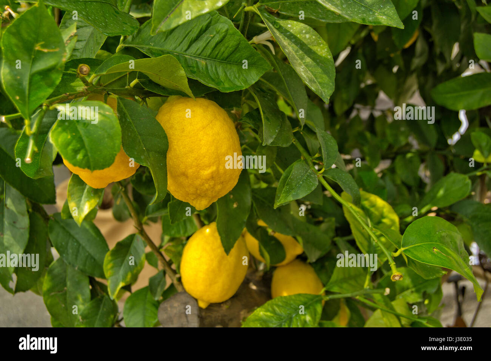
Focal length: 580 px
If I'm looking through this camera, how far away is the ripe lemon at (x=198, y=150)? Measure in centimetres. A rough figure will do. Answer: It's about 44 cm away.
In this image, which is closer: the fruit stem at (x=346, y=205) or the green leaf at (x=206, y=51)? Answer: The green leaf is in front.
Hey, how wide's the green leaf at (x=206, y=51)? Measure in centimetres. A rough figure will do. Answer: The green leaf at (x=206, y=51): about 5 cm.
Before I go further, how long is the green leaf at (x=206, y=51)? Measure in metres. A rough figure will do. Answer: Around 0.10 m, longest side.
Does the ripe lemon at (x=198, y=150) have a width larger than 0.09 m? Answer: no
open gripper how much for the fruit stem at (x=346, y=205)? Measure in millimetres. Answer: It measures about 5 mm.
